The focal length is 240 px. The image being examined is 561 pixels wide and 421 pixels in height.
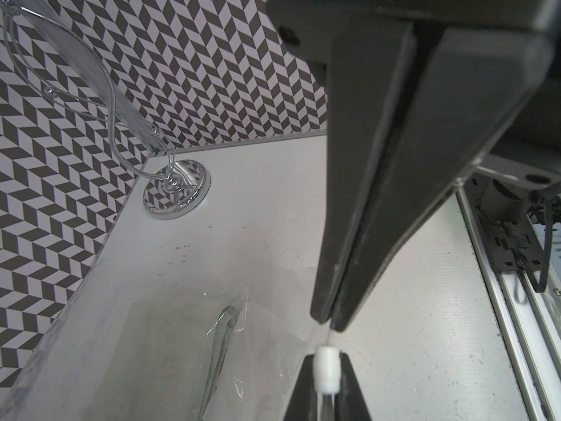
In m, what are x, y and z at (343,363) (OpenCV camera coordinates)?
(0.023, 0.051, 0.080)

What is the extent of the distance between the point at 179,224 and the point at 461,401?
511 millimetres

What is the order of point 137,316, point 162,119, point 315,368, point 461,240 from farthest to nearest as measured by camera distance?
point 162,119, point 137,316, point 461,240, point 315,368

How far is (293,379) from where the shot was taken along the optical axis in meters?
0.296

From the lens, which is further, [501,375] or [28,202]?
[28,202]

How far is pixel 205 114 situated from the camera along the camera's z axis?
2.000 feet

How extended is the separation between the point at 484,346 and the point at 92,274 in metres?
0.650

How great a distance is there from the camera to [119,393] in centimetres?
35.1

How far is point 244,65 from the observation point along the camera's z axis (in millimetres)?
505

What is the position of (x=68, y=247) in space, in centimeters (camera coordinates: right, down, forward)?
(-41.2, 6.9, 50.8)

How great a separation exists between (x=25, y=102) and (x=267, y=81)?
16.80 inches

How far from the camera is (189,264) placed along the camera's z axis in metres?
0.436

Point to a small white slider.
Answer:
(327, 367)

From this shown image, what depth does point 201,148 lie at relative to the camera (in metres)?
0.609

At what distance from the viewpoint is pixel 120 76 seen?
0.574 m

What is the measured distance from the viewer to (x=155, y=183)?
0.550 metres

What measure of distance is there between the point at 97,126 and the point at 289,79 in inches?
17.14

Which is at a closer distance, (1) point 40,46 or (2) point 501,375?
(2) point 501,375
